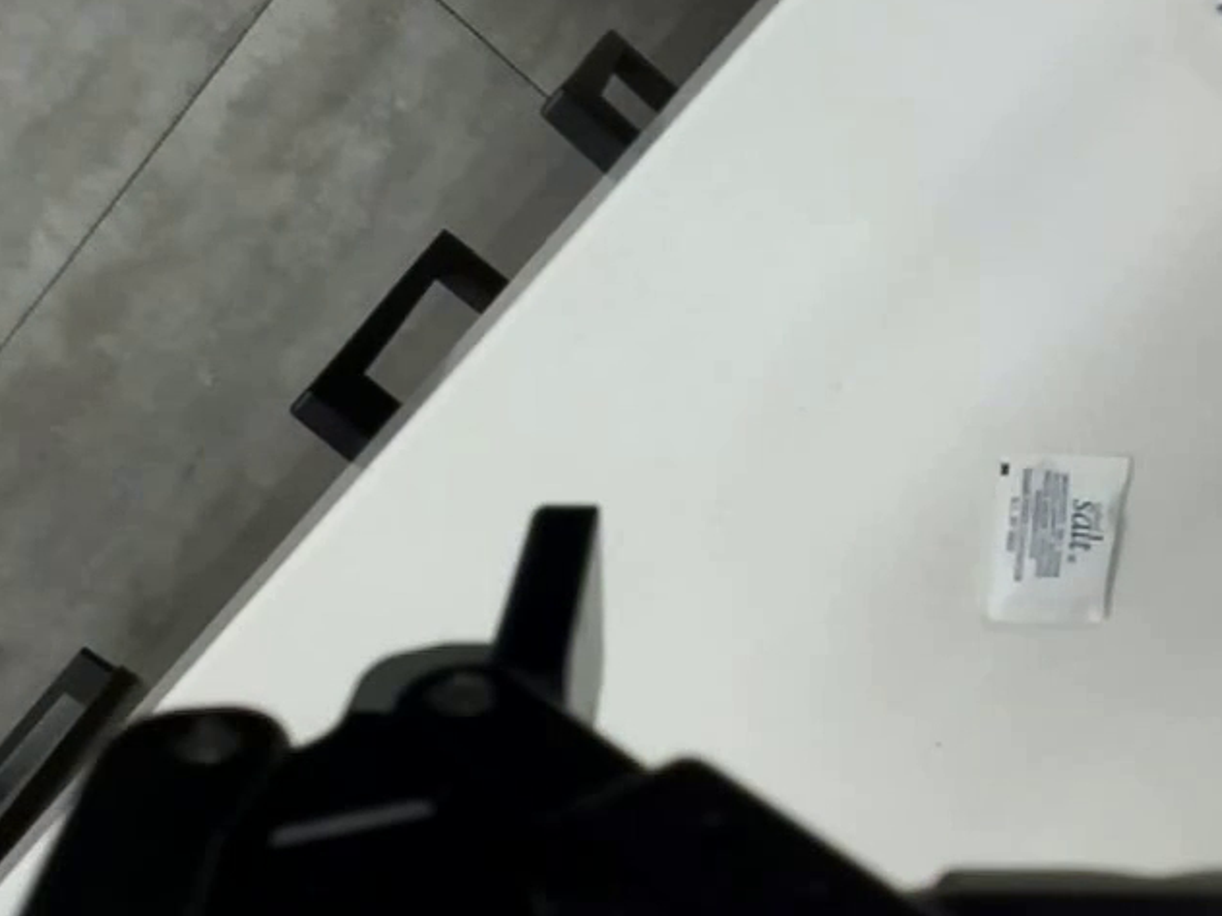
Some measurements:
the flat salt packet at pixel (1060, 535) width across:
2.6 cm
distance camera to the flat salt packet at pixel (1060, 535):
29.1 cm
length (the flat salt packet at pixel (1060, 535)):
3.6 cm
